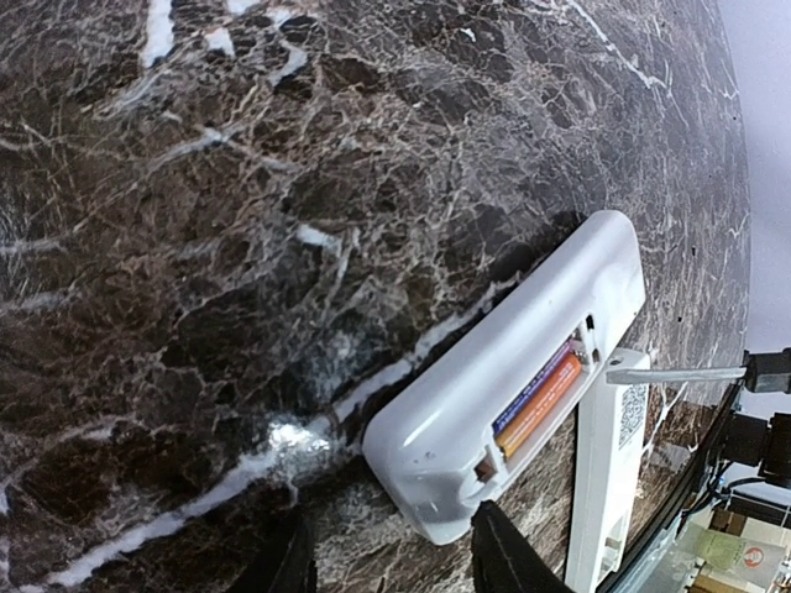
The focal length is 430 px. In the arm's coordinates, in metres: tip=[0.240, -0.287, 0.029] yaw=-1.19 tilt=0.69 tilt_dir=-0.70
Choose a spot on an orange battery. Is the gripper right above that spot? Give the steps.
Orange battery: at (561, 379)
Going straight down, the gripper lands at: (359, 494)
Gap right in the picture ≈ 0.060 m
Gap up in the picture ≈ 0.024 m
Picture right, in the arm's axes = (cos(yaw), sin(yaw)) = (cos(-1.19), sin(-1.19)) = (0.372, -0.928)
Picture up, in the arm's axes = (-sin(yaw), cos(yaw)) = (0.928, 0.372)
Move = gap right × picture right + gap up × picture up = 0.060 × (0.372, -0.928) + 0.024 × (0.928, 0.372) = (0.045, -0.047) m
New position = tip + move = (0.240, -0.287) + (0.045, -0.047) = (0.285, -0.334) m
Distance to move = √(0.045² + (-0.047)²) = 0.065 m
Lined up (within 0.02 m)? 0.065 ≥ 0.02, so no
